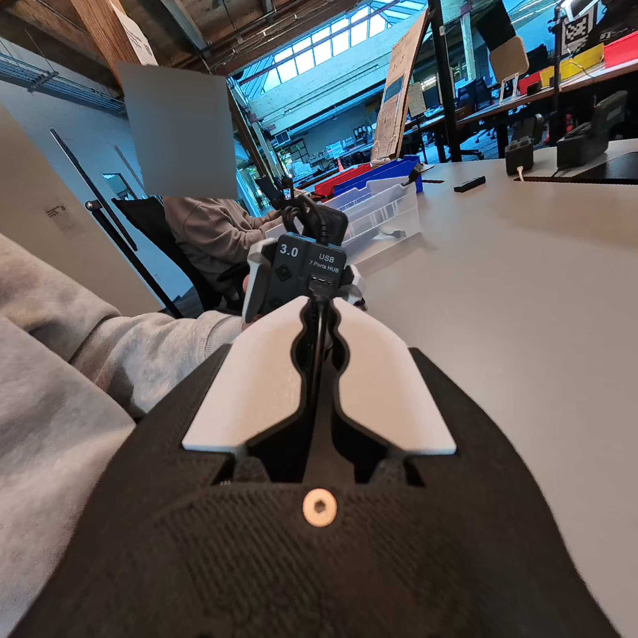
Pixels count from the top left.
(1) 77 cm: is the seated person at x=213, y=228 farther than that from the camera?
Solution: Yes.
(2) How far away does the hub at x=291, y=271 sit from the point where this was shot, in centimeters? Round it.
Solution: Around 18 cm.
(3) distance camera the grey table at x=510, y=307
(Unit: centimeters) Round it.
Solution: 27 cm, roughly.
